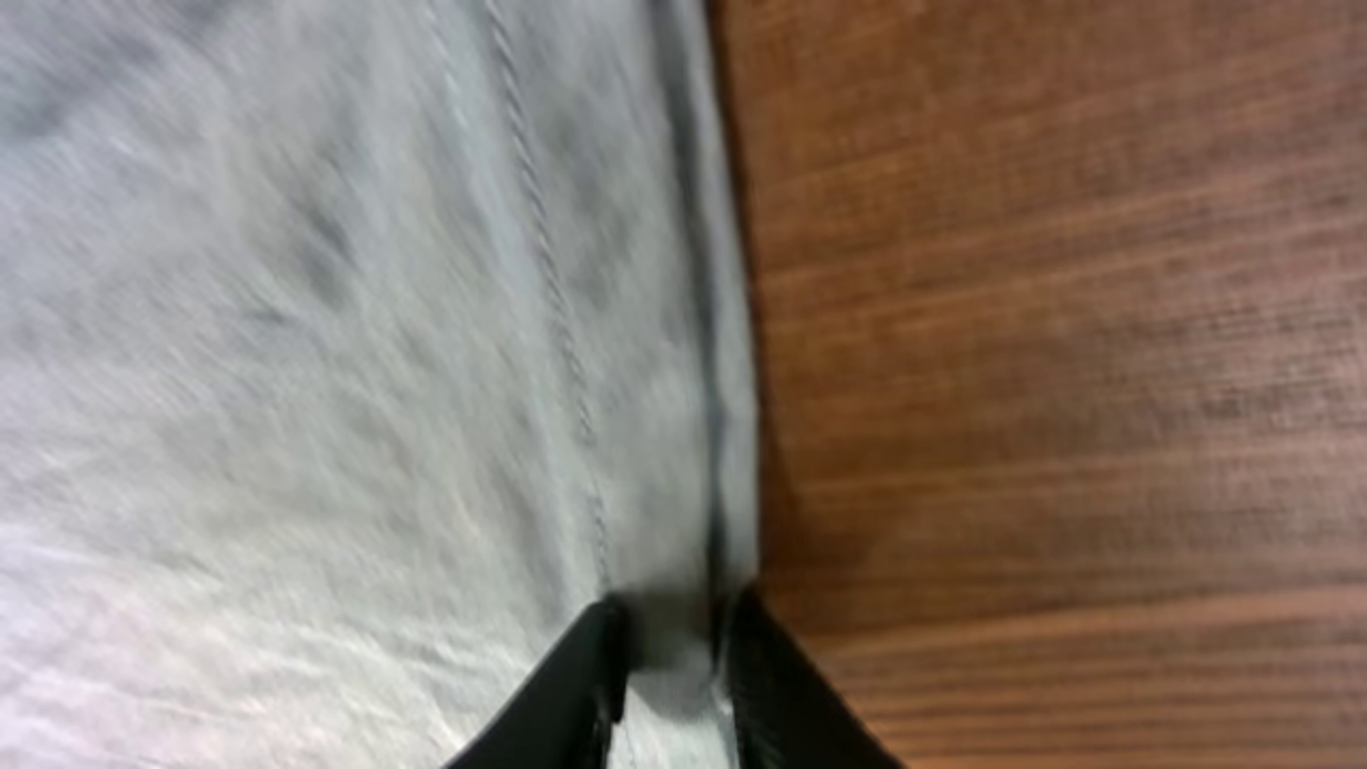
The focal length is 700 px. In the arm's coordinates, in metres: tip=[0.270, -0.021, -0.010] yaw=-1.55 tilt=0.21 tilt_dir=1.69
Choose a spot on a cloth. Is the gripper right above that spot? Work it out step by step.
Cloth: at (376, 391)
Spot straight below the gripper: (677, 631)
Gap right in the image ≈ -0.042 m
Gap up in the image ≈ 0.031 m
Image right, in the arm's axes = (cos(yaw), sin(yaw)) = (cos(-1.55), sin(-1.55)) = (0.021, -1.000)
Image up, in the arm's axes = (-sin(yaw), cos(yaw)) = (1.000, 0.021)
Move = gap right * image right + gap up * image up = -0.042 * (0.021, -1.000) + 0.031 * (1.000, 0.021) = (0.030, 0.043) m
New position = tip + move = (0.270, -0.021) + (0.030, 0.043) = (0.300, 0.022) m
Length of the move = sqrt(0.030^2 + 0.043^2) = 0.052 m
Lined up (within 0.02 m)? 0.052 >= 0.02, so no
